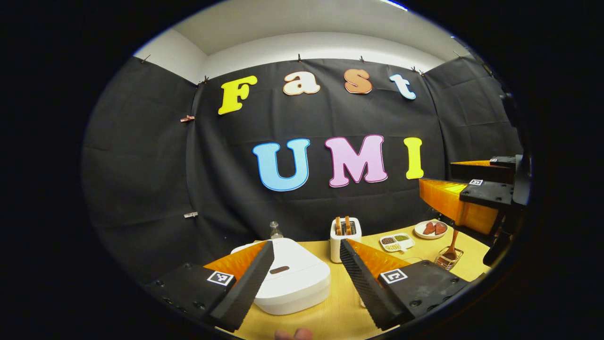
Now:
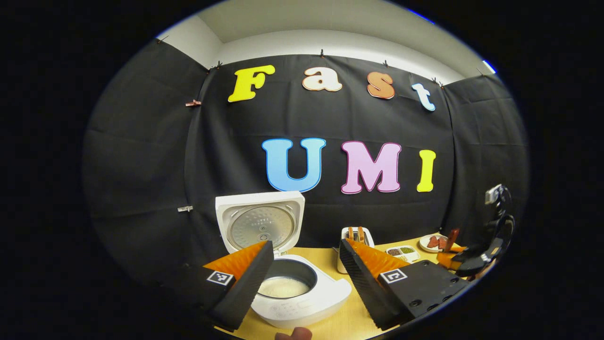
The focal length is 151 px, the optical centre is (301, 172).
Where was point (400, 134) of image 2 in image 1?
[382, 126]
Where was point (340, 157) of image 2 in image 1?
[325, 154]
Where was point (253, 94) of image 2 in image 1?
[239, 105]
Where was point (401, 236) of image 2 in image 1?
[394, 224]
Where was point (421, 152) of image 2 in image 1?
[405, 140]
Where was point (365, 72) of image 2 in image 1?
[342, 71]
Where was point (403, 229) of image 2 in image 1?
[396, 217]
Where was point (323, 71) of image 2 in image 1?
[301, 75]
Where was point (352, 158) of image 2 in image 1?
[336, 153]
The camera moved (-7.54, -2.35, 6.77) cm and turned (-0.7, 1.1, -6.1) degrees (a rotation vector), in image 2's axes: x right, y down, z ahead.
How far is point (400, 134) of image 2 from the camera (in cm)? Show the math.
Match in image 1: (382, 126)
Lens distortion: too large to triangulate
Depth ~ 71.6 cm
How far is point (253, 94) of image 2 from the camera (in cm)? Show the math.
Match in image 1: (239, 105)
Lens distortion: too large to triangulate
Depth ~ 76.8 cm
